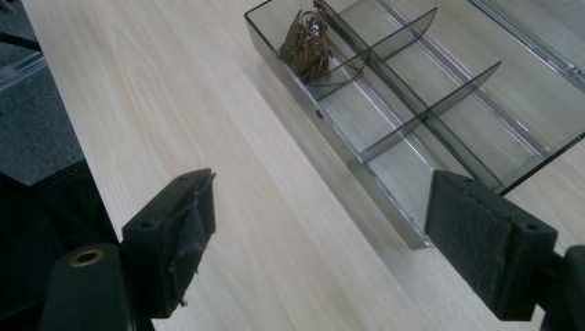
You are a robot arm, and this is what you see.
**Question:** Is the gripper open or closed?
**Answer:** Open

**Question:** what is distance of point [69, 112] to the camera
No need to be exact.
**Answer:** 243 mm

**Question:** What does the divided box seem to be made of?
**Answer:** It seems to be made of clear, slightly tinted plastic.

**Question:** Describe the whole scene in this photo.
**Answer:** A see-through divided box sits on a pale wood-grain table, with a small brownish-gold object in one of its corner compartments. Two dark gripper fingers reach in from the lower left and lower right. A dark floor shows past the table's edge on the left.

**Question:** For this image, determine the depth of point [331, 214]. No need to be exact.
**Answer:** 194 mm

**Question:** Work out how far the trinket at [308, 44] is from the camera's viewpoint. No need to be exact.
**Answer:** 207 mm

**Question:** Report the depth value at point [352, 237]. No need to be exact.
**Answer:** 188 mm

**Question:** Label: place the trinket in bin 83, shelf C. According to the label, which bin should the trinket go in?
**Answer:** The trinket should go in bin 83.

